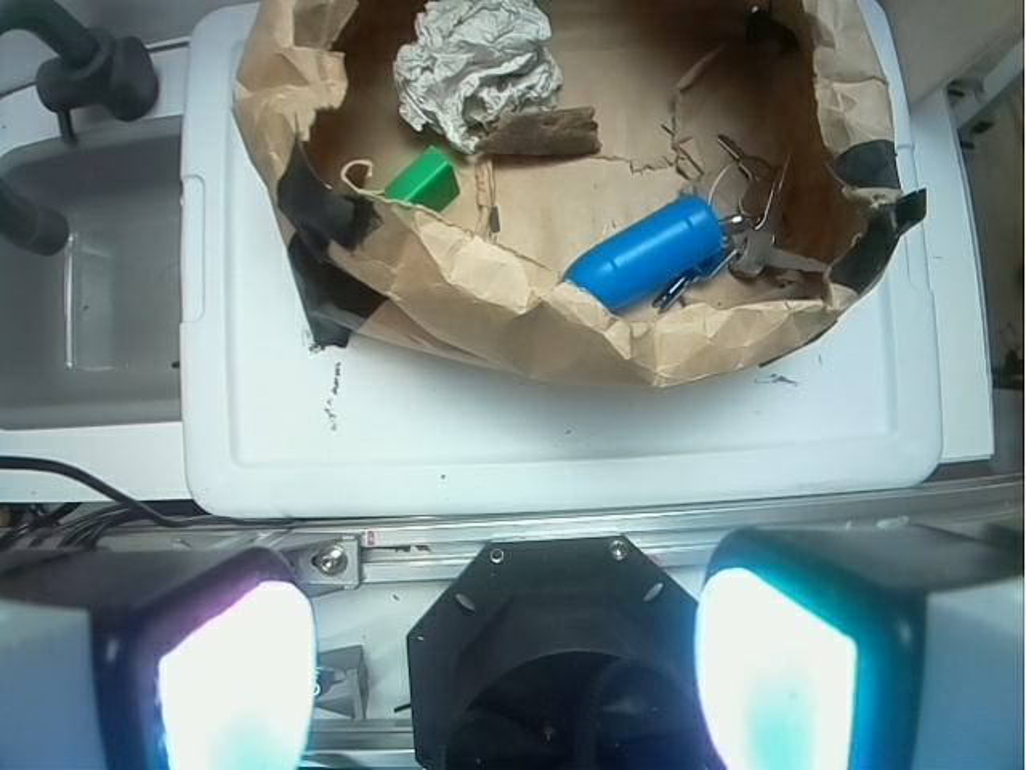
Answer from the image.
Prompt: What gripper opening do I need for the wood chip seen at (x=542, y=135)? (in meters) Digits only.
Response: 0.022

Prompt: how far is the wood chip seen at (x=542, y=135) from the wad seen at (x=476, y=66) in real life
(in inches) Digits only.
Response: 1.9

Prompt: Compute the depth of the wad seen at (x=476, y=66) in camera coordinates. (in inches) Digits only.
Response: 10.4

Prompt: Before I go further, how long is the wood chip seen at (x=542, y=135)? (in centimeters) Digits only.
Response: 6.4

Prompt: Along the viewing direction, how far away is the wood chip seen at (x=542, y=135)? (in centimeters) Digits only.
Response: 27.9

